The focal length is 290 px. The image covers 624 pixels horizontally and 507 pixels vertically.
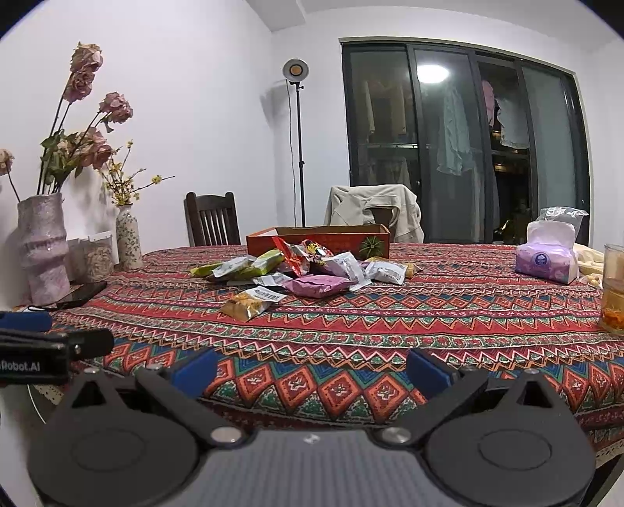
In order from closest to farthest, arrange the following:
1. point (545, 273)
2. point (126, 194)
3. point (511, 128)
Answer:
point (545, 273), point (126, 194), point (511, 128)

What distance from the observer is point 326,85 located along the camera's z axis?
1937mm

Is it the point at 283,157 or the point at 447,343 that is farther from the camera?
the point at 283,157

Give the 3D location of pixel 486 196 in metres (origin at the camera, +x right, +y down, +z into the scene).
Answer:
(1.411, -0.694, 1.981)

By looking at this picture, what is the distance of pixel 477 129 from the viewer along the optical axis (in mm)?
1938

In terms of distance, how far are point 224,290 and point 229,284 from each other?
2.8cm

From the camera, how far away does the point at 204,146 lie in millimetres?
1239

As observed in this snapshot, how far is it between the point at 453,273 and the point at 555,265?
8.86 inches

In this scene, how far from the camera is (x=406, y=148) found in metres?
2.10

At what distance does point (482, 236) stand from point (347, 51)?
1978 mm

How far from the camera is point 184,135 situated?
3.548 feet

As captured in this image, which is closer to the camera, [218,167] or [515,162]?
[218,167]

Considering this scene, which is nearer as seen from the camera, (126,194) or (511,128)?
(126,194)

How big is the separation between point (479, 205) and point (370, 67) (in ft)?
4.99

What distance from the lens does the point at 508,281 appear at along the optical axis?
45.3cm

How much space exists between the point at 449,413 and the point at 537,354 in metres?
0.24

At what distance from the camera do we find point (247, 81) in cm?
159.0

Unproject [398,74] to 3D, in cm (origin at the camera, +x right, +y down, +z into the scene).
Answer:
(71.8, -173.7, 189.7)

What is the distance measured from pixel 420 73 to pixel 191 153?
2.00m

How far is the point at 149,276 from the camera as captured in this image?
2.032 ft

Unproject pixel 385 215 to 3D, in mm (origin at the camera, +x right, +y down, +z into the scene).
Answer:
(391, -357, 1505)

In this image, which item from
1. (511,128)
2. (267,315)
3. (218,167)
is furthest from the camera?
(511,128)

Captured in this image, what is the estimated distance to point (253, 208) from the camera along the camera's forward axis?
1.85 meters
